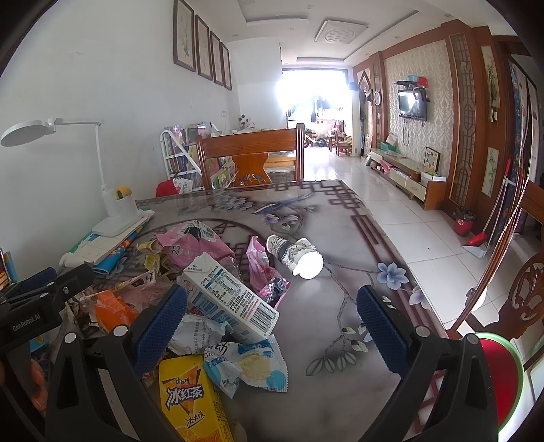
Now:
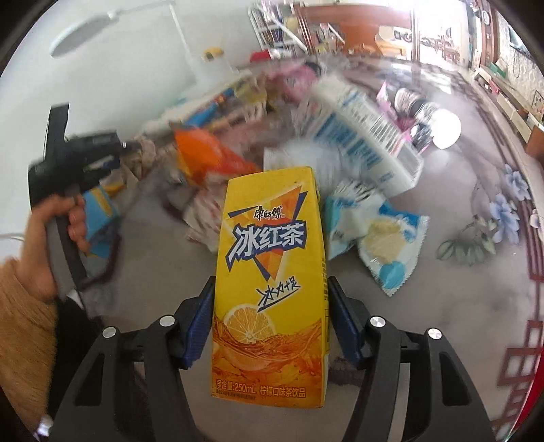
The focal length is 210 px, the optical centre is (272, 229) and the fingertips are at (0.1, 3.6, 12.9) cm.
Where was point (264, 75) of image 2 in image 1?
[157, 239]
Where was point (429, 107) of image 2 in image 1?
[292, 250]
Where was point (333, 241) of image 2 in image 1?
[225, 387]
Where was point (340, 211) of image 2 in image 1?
[217, 367]
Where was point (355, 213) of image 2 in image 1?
[227, 363]
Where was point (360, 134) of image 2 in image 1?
[220, 306]
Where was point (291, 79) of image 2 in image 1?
[176, 247]
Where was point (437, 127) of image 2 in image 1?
[300, 267]
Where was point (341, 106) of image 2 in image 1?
[205, 287]
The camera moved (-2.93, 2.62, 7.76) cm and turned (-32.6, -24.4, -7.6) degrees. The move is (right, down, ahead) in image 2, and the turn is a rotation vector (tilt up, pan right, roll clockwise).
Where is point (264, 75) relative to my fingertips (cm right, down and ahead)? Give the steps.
Same point in image 1: (157, 239)
Lens distortion: too large to triangulate
Depth: about 21.5 cm
Right of the camera: about -1.1 cm
Down from the camera: about -19.7 cm
Offset = (right, down, depth) - fingertips = (-1.1, -19.7, 21.5) - (0.1, 3.6, 12.9) = (-1.2, -23.3, 8.6) cm
Would the fingertips close on that exact spot? no
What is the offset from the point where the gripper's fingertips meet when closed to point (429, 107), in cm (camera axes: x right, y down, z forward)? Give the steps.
Same point in image 1: (292, 250)
Lens distortion: too large to triangulate
Depth: about 16.4 cm
Right of the camera: about 18.9 cm
Down from the camera: about -14.6 cm
Offset = (right, down, depth) - fingertips = (18.9, -14.6, 16.4) - (0.1, 3.6, 12.9) = (18.8, -18.2, 3.5) cm
Would the fingertips close on that exact spot? no
